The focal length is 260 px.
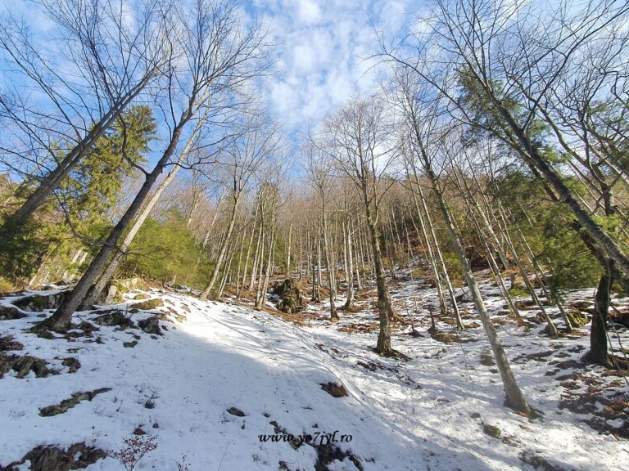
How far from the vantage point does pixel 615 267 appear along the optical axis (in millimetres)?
6570

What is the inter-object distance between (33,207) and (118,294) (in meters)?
3.47

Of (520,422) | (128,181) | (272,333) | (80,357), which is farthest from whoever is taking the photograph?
(128,181)

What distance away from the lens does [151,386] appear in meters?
4.13

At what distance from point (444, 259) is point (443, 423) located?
11526mm

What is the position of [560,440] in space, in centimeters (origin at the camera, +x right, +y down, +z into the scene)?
(442, 373, 508)

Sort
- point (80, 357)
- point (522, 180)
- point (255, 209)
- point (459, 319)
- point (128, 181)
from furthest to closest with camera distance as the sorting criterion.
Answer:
point (255, 209), point (128, 181), point (459, 319), point (522, 180), point (80, 357)

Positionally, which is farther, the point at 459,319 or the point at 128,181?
the point at 128,181

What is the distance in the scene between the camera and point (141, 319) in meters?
6.35

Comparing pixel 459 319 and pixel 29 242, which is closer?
pixel 29 242

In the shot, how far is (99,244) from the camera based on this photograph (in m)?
4.82

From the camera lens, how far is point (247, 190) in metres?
15.9

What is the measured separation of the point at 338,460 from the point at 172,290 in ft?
44.6

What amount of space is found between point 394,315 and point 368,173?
8.43 meters

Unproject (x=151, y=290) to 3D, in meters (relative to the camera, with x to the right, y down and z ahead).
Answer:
(-6.39, 2.16, 9.71)

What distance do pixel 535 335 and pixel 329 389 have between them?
8.70 meters

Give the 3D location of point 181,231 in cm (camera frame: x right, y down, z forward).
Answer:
(-821, -25, 1542)

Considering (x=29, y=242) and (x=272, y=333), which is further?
(x=272, y=333)

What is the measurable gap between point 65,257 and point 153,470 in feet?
39.8

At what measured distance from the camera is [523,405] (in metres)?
5.94

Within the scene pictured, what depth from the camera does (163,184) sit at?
7.57m

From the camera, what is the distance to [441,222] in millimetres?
19586

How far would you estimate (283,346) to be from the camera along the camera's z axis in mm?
7695
